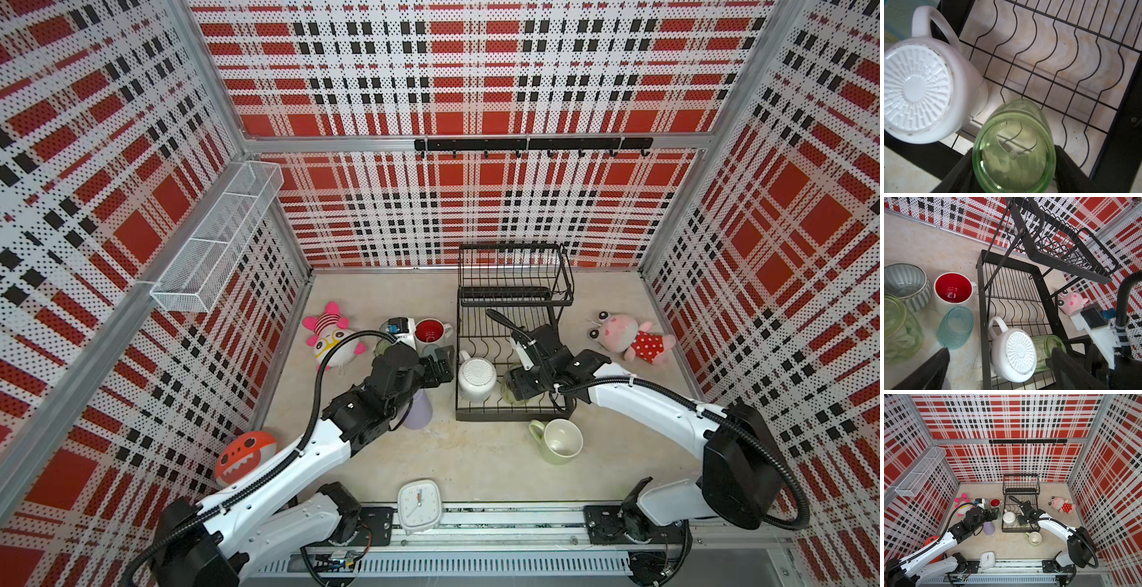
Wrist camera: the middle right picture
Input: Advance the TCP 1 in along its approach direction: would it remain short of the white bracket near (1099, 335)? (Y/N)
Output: Y.
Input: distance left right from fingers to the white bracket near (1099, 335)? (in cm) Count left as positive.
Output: -16.2
